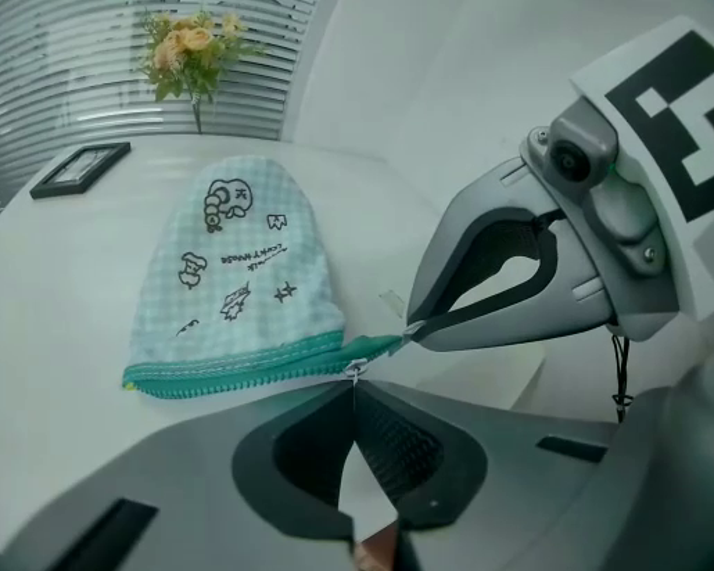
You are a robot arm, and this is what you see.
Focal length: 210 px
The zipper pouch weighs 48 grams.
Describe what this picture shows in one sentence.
Two robotic grippers are working at the zipper of a light checked pouch on a white table, with a dark frame and some artificial-looking flowers behind it.

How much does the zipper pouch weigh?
The zipper pouch weighs 48 grams.

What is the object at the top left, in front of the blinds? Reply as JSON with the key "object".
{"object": "bunch of flowers"}

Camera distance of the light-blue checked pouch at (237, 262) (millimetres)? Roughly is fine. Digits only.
134

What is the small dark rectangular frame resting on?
The white table

